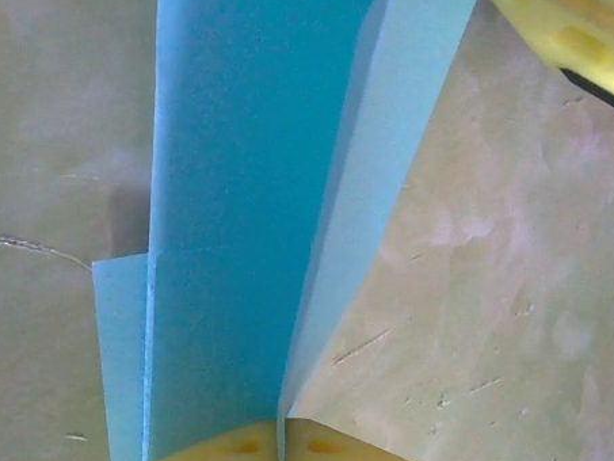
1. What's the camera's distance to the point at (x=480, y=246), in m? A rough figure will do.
The point at (x=480, y=246) sits about 0.13 metres away.
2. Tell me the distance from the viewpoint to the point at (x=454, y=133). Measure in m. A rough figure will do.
Estimated at 0.11 metres.
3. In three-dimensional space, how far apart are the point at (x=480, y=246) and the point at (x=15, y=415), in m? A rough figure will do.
That's roughly 0.10 metres.
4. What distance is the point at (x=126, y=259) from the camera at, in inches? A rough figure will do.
3 inches from the camera.
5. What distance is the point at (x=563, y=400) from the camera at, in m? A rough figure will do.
Roughly 0.17 metres from the viewpoint.
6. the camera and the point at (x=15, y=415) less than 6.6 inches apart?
yes
